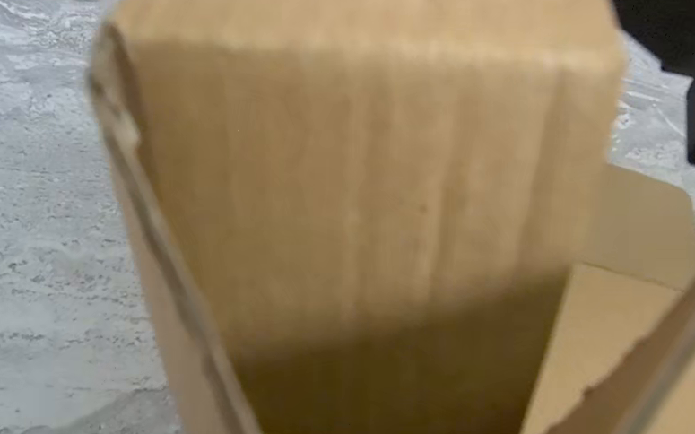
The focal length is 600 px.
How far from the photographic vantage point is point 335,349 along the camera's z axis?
72 millimetres

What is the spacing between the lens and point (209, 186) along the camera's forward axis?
62 millimetres

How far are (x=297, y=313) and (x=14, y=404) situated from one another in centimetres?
15.8

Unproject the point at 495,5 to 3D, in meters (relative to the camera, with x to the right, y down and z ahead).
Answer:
(0.014, -0.018, 0.058)

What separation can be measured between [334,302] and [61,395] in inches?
6.22

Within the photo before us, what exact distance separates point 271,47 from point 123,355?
175mm

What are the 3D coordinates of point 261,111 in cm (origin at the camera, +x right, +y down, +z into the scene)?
(-0.8, -0.9, 5.7)

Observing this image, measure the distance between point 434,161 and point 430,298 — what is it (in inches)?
0.63

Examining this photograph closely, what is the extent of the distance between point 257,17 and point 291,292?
28 millimetres

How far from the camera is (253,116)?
0.06 meters

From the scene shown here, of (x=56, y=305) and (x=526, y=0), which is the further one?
(x=56, y=305)

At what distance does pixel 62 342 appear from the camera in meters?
0.20

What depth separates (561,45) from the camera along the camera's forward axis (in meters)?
0.05

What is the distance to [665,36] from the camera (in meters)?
0.09

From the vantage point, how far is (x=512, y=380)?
7.3 cm

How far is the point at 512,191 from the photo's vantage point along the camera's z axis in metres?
0.06

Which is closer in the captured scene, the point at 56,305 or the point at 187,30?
the point at 187,30

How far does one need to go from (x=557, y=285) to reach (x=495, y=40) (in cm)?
2.6

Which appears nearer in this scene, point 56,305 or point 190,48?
point 190,48

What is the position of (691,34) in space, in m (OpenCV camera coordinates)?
(0.051, -0.025, 0.090)

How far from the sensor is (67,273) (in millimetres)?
217
